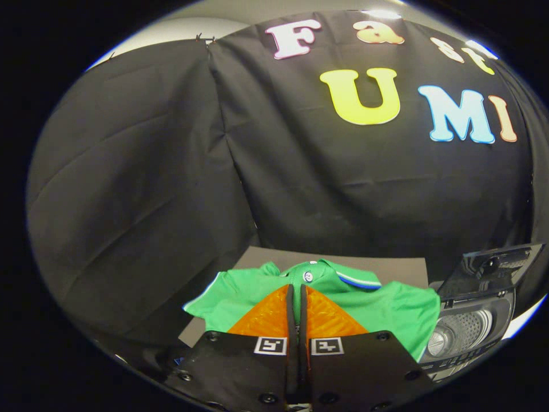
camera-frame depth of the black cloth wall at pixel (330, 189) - 0.78 m.
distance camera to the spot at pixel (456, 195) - 0.54 m.
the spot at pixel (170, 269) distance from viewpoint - 0.57 m.
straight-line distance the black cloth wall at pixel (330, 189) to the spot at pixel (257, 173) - 0.33 m.
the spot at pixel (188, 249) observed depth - 0.63 m.
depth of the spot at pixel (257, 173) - 0.79 m.
